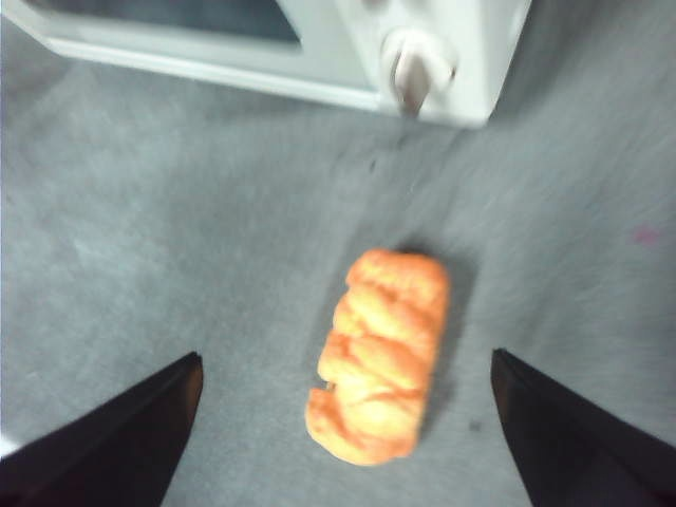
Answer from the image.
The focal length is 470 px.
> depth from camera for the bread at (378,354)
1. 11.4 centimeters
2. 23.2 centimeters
2
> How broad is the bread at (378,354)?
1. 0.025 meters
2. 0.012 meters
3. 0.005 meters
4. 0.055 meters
4
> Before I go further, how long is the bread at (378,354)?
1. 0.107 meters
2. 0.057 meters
1
